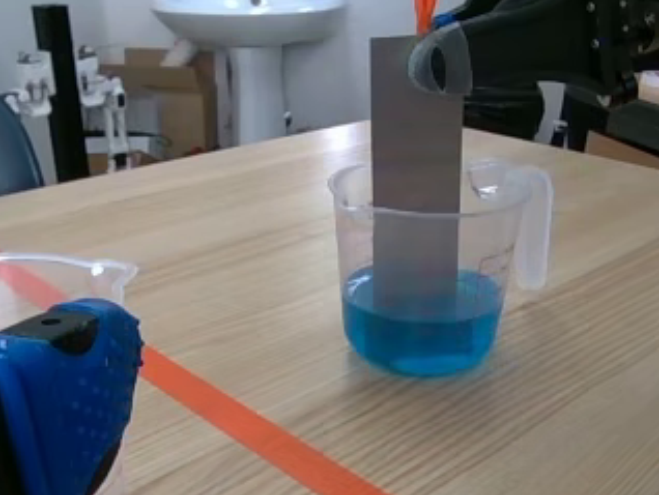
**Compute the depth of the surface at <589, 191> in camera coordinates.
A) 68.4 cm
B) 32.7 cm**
A)

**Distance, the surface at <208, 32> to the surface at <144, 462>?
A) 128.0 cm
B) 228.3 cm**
B)

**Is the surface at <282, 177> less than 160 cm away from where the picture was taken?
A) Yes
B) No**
A)

